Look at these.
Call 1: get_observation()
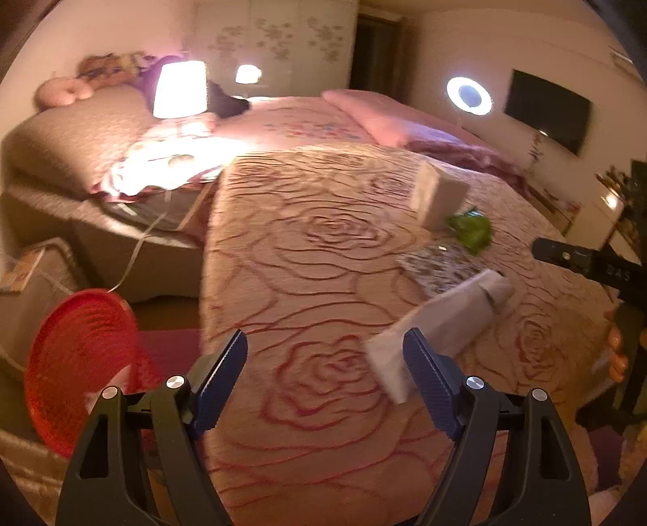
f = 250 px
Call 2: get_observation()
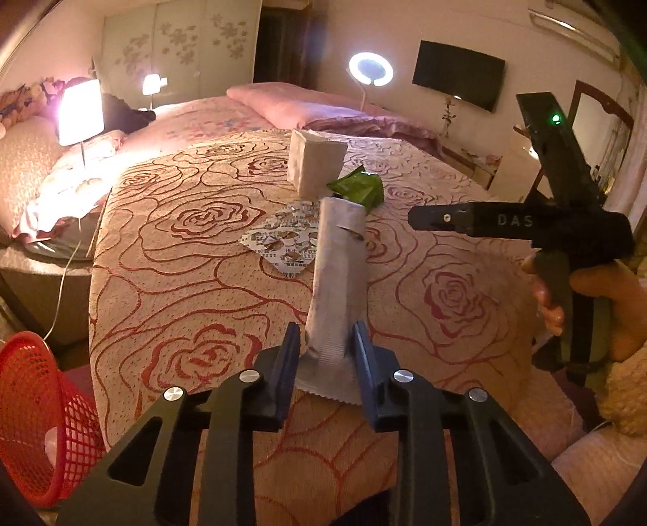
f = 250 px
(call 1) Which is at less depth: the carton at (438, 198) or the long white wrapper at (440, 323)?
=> the long white wrapper
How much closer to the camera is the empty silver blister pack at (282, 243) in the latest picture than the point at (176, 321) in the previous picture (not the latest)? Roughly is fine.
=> 60 centimeters
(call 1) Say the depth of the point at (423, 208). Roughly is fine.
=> 24 centimeters
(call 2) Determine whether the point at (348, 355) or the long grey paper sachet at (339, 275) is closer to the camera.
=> the point at (348, 355)
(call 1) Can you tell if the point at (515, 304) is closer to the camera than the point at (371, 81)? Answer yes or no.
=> yes
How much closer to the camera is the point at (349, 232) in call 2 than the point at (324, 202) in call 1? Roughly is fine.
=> 9 centimeters
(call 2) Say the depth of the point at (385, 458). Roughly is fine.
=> 9 centimeters
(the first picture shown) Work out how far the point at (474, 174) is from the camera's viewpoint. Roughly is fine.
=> 45 centimeters
